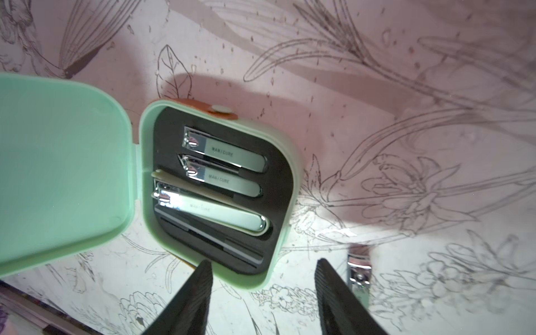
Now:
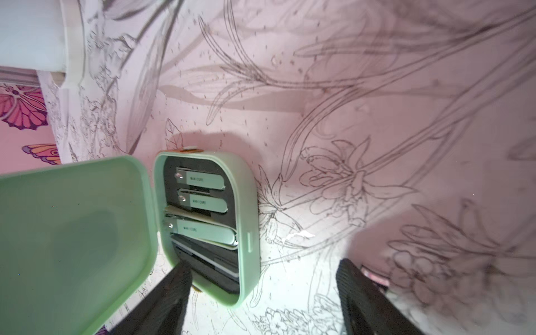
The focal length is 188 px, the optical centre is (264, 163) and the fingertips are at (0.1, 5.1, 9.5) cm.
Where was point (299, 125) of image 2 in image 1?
[387, 128]
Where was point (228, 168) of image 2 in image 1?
[292, 156]
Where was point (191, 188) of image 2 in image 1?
[206, 158]
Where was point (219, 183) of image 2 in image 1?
[258, 165]
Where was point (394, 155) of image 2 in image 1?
[474, 187]
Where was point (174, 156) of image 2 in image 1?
[191, 114]
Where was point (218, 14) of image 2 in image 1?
out of view
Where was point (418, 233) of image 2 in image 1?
[459, 251]
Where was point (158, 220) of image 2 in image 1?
[140, 185]
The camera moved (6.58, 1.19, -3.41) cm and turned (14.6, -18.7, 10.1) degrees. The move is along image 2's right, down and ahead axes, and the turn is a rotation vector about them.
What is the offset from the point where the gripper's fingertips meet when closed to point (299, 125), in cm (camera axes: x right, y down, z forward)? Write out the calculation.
In image 1: (387, 128)
Lens distortion: small
Without the rotation = (387, 128) rotated by (-14.6, 18.7, -10.1) degrees = (488, 139)
Parallax in x = 488 - 299 = 189 px
Pixels from centre = 488 - 264 = 224 px
Depth = (focal length * move right - pixels from centre * move ahead) / parallax = (188 * 6.58 - 224 * (-3.41)) / 189 = (1237.04 - (-763.84)) / 189 = 2000.88 / 189 = 10.6 cm
Right of the camera = (x - centre x) * depth / focal length = (299 - 264) * 10.6 / 188 = 2.0 cm
Down from the camera = (y - centre y) * depth / focal length = (125 - 163) * 10.6 / 188 = -2.1 cm
From the fingertips = (right, down, depth) - fingertips = (2.0, -2.1, 10.6) - (0.1, 5.1, 9.5) = (1.9, -7.2, 1.1) cm
Between the fingers? no
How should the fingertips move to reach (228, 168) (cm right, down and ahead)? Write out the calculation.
In image 1: (292, 156)
Lens distortion: small
Without the rotation = (292, 156) rotated by (-14.6, 18.7, -10.1) degrees = (364, 195)
Parallax in x = 364 - 228 = 136 px
Pixels from centre = 364 - 264 = 100 px
Depth = (focal length * move right - pixels from centre * move ahead) / parallax = (188 * 6.58 - 100 * (-3.41)) / 136 = (1237.04 - (-341)) / 136 = 1578.04 / 136 = 11.6 cm
Right of the camera = (x - centre x) * depth / focal length = (228 - 264) * 11.6 / 188 = -2.2 cm
Down from the camera = (y - centre y) * depth / focal length = (168 - 163) * 11.6 / 188 = 0.3 cm
From the fingertips = (right, down, depth) - fingertips = (-2.2, 0.3, 11.6) - (0.1, 5.1, 9.5) = (-2.3, -4.8, 2.1) cm
Between the fingers? no
